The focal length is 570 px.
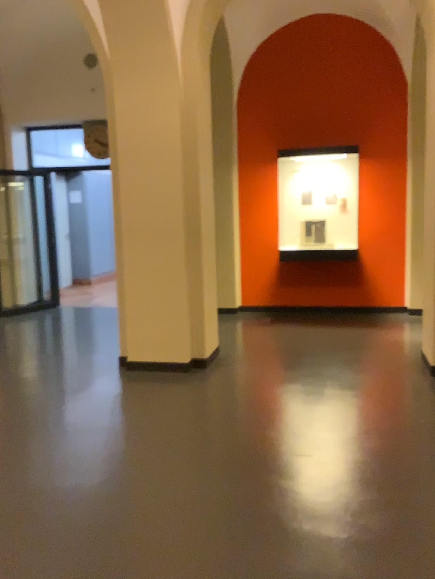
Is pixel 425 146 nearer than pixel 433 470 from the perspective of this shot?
No

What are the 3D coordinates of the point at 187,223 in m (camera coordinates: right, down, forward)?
(-0.26, -0.58, 4.89)

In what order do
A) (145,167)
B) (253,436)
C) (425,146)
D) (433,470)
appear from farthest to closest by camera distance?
(145,167) → (425,146) → (253,436) → (433,470)

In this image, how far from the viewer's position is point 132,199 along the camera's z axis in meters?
4.72

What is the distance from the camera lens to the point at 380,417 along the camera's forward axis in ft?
12.5

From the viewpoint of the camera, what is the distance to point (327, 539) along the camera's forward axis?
249cm

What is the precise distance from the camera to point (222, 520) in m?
2.65

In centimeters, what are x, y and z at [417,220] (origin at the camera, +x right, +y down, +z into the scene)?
(162, -56, 458)

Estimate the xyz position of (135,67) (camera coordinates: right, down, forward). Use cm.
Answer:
(-66, -178, 450)

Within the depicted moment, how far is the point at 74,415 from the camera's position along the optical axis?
401 centimetres

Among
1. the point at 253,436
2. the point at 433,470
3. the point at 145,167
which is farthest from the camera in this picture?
the point at 145,167

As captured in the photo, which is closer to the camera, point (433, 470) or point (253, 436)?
point (433, 470)

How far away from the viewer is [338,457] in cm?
326

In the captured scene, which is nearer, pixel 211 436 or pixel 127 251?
pixel 211 436

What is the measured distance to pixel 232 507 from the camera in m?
2.76

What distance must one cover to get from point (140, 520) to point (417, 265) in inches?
122

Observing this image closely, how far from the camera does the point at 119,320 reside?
195 inches

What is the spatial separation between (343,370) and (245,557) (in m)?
2.59

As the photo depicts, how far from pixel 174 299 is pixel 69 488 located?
2.22 metres

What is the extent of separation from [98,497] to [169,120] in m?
3.06

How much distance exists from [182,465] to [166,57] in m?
3.16

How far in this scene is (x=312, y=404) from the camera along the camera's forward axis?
160 inches

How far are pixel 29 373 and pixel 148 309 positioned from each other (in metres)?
1.16
